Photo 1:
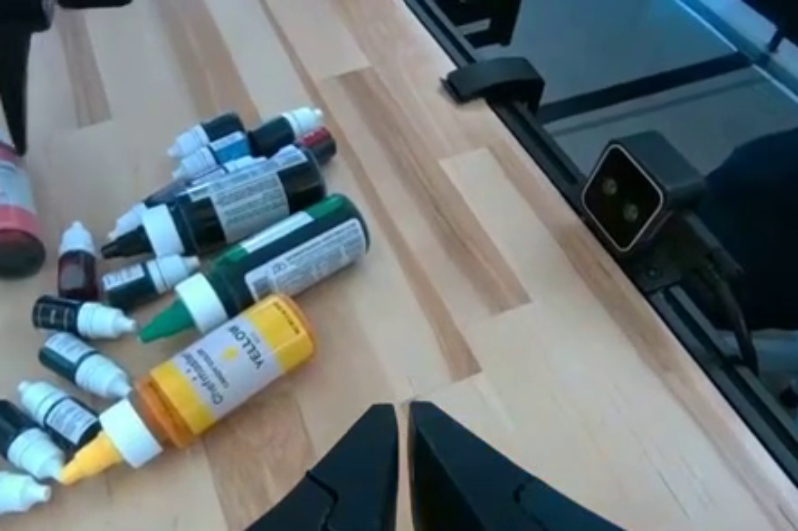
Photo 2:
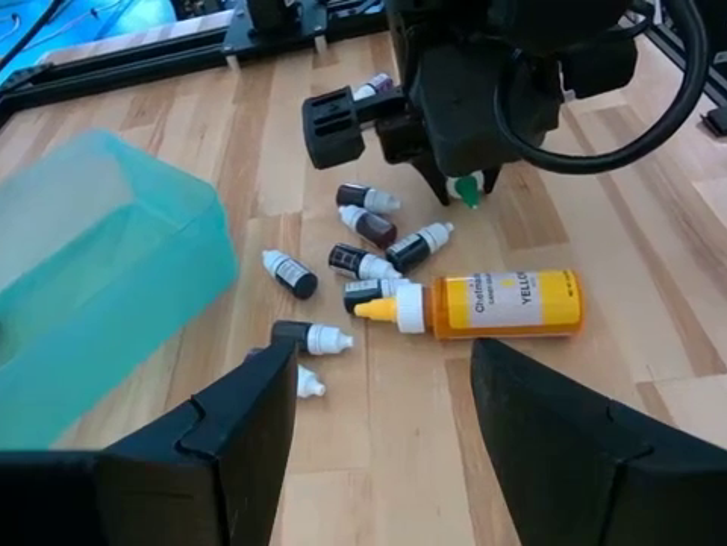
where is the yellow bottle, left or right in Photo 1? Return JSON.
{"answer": "left"}

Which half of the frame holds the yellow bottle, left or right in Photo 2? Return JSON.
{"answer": "right"}

